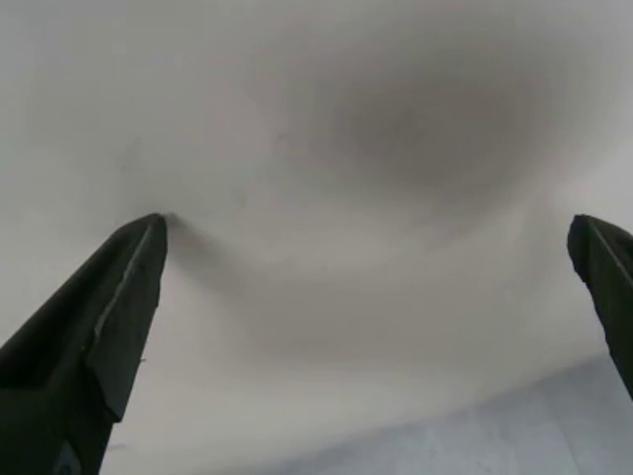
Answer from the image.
If I drew a straight line from the point at (495, 474) to the point at (57, 213), how long would it be?
[1] 28.3 inches
[2] 3.1 inches
[3] 13.5 inches
[4] 6.5 inches

[1] 28.3 inches

If I drew a straight line from the point at (542, 474) to the point at (599, 469), how long would it be?
[1] 4.2 inches
[2] 2.7 inches
[3] 1.8 inches

[2] 2.7 inches

Which of the point at (542, 474) and the point at (57, 213) is at the front, depth-wise?
[1] the point at (542, 474)
[2] the point at (57, 213)

[2] the point at (57, 213)

What's the depth of the point at (495, 474) in this frame?
[1] 15.1 inches
[2] 8.4 inches
[3] 27.0 inches

[3] 27.0 inches

I'd like the distance from the camera to the point at (599, 469).
[1] 12.7 inches
[2] 24.1 inches

[2] 24.1 inches

